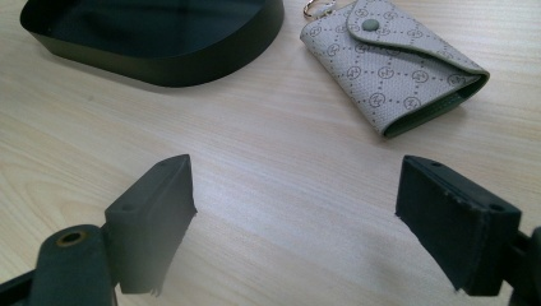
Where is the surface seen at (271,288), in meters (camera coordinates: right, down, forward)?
(0.001, 0.065, 0.131)

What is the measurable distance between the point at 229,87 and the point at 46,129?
0.515 feet

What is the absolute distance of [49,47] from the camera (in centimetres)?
27.3

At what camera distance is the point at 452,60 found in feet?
0.471

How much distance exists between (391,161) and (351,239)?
0.049m

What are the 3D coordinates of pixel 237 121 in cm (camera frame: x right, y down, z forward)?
(-2.2, -2.1, 18.8)

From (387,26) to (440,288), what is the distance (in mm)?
146

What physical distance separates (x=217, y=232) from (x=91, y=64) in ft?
0.702

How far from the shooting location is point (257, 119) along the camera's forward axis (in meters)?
0.186

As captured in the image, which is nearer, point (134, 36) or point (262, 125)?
point (262, 125)

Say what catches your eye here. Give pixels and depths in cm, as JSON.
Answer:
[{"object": "patterned key pouch", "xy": [389, 70], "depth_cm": 15.7}]

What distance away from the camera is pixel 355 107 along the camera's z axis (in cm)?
17.5

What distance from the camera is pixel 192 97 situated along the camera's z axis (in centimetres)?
21.0

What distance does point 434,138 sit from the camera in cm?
15.4

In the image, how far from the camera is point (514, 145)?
143 mm

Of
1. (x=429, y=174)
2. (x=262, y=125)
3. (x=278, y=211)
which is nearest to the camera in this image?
(x=429, y=174)

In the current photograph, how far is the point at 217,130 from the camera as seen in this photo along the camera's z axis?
18.8 cm

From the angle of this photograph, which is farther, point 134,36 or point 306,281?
point 134,36
